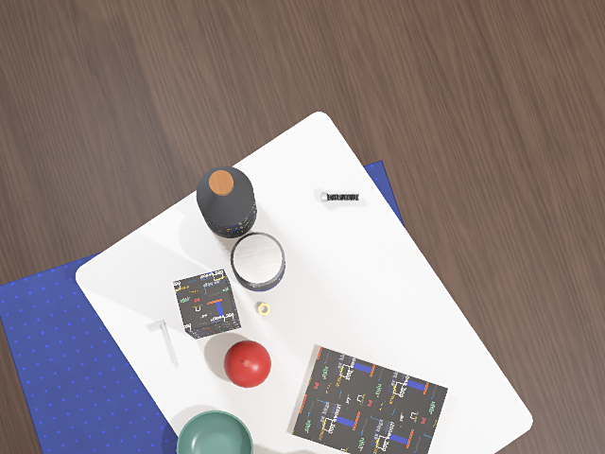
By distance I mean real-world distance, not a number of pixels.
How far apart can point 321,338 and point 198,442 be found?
225 mm

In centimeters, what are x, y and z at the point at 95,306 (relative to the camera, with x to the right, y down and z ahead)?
(-29.3, 11.3, 231.8)

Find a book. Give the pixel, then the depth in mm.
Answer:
[368, 408], 2291 mm

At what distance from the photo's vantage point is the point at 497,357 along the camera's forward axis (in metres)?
3.167

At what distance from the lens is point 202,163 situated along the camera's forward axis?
3.207m

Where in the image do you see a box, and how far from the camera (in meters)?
[207,304], 2.101 meters

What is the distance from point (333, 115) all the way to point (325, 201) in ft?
3.009

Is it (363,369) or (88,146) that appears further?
(88,146)

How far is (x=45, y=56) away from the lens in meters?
3.230

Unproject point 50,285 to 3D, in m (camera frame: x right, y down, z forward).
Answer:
(-0.357, 0.082, 2.323)

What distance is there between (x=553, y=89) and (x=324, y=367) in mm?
1140

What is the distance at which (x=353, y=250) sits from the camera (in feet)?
7.640

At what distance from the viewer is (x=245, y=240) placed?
221.9cm

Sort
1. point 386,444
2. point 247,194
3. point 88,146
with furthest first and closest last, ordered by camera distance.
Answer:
point 88,146 > point 386,444 > point 247,194

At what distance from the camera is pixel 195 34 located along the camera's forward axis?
323.6 centimetres

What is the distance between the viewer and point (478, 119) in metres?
3.220

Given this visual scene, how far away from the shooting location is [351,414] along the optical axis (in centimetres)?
228.9

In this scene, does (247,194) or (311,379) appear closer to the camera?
(247,194)

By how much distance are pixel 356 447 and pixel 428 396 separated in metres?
0.123
